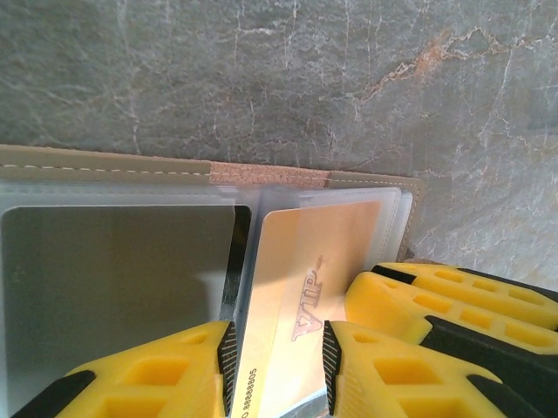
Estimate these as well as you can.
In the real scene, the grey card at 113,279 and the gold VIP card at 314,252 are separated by 6.0cm, point to point.
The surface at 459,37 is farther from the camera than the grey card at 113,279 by 4.7cm.
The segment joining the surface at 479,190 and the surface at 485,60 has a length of 7.0cm.
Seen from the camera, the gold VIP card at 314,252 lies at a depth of 11.3cm.
